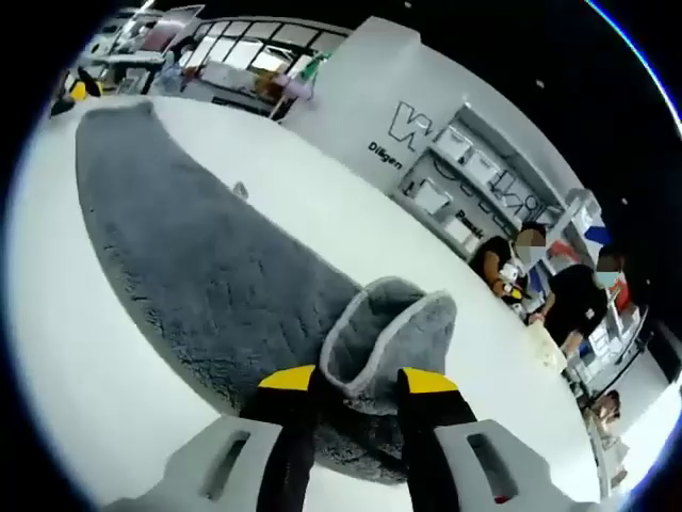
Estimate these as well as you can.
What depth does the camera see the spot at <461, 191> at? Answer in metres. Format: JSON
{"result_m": 2.258}
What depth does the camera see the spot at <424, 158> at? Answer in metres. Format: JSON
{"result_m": 2.233}
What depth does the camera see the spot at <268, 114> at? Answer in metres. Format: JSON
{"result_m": 2.082}
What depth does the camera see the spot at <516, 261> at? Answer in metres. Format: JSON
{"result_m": 1.189}
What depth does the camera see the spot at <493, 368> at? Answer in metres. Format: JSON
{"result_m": 0.296}
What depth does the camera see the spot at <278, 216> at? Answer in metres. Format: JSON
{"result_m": 0.263}
